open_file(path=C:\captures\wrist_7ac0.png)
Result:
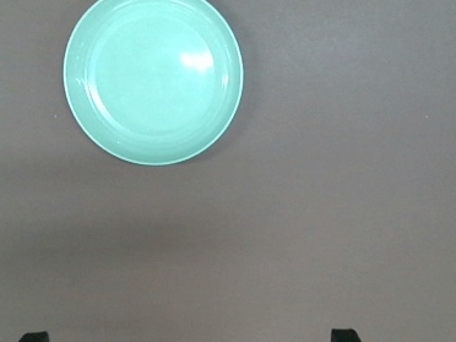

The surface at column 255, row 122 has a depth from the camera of 55 cm.
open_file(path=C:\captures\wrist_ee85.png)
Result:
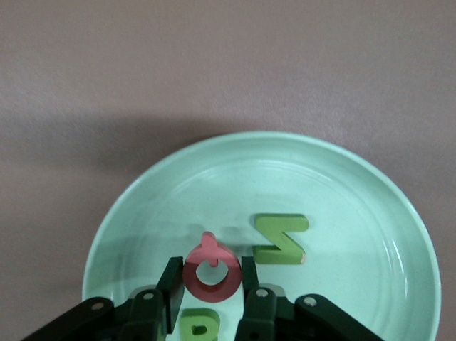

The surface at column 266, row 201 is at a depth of 17 cm.
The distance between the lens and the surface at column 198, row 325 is 17 cm.
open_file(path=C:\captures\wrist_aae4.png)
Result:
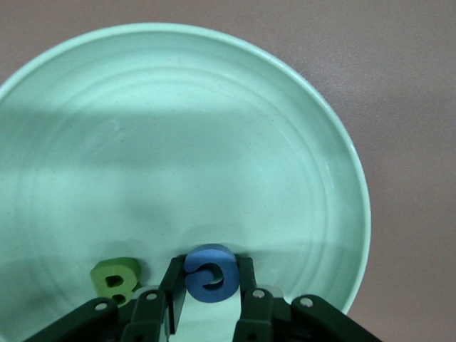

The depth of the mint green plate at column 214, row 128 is 14 cm.
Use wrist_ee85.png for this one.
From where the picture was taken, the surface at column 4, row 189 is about 17 cm away.
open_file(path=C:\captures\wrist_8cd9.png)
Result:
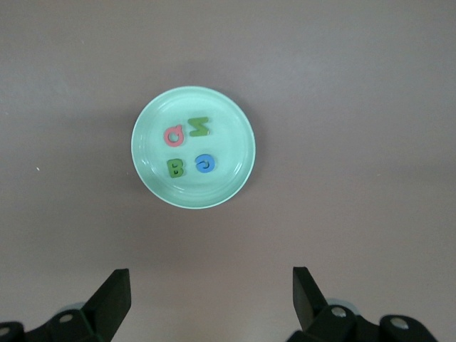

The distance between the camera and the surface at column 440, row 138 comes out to 45 cm.
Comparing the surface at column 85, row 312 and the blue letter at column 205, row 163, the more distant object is the blue letter at column 205, row 163.
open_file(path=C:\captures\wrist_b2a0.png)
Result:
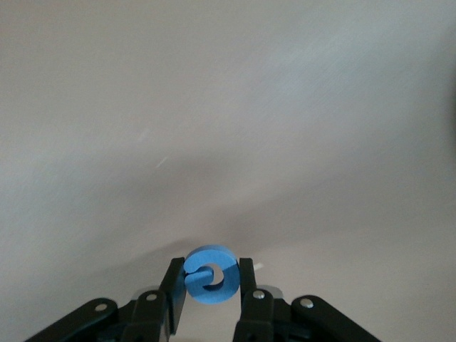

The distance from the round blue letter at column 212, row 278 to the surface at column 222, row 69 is 13 cm.
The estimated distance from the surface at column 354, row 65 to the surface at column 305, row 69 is 3 cm.
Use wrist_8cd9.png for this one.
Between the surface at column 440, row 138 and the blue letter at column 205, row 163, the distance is 39 cm.
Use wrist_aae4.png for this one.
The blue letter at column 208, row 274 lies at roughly 15 cm from the camera.
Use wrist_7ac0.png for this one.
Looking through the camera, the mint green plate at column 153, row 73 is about 54 cm away.
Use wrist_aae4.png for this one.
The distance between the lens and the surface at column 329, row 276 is 15 cm.
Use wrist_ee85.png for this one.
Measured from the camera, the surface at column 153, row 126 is 17 cm away.
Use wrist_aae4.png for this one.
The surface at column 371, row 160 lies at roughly 15 cm from the camera.
